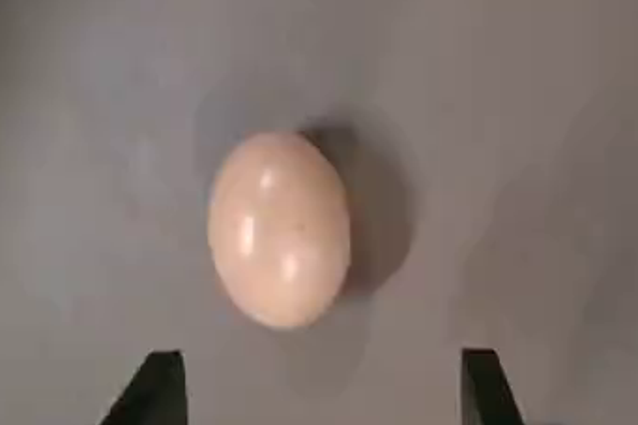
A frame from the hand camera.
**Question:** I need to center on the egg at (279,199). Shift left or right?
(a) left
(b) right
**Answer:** a

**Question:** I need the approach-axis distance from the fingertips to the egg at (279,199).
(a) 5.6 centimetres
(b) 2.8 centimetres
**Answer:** a

